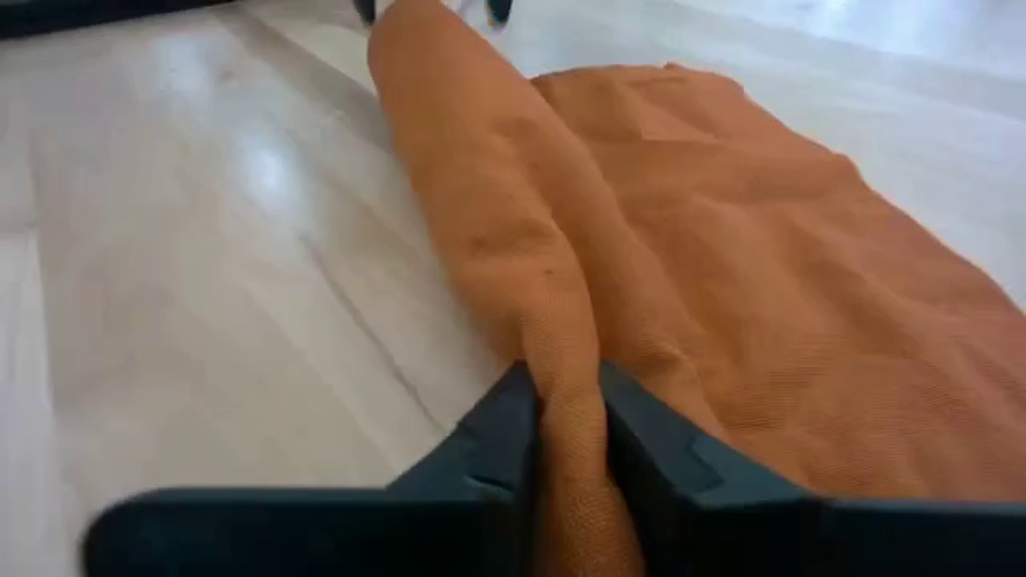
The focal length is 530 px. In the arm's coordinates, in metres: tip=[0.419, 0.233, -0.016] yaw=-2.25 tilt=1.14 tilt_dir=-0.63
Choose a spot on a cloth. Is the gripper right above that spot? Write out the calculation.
Cloth: pixel (646, 178)
Going straight down, the gripper lands at: (565, 380)
Gap right in the image: about 0.032 m
Gap up in the image: about 0.086 m
Image right, in the arm's axes = (cos(yaw), sin(yaw)) = (cos(-2.25), sin(-2.25)) = (-0.628, -0.778)
Image up, in the arm's axes = (-sin(yaw), cos(yaw)) = (0.778, -0.628)
Move = gap right * image right + gap up * image up = 0.032 * (-0.628, -0.778) + 0.086 * (0.778, -0.628) = (0.047, -0.079) m
Goal = tip + move = (0.419, 0.233) + (0.047, -0.079) = (0.466, 0.154) m
Distance to move = sqrt(0.047^2 + (-0.079)^2) = 0.092 m
Lined up (within 0.02 m)? 0.092 >= 0.02, so no
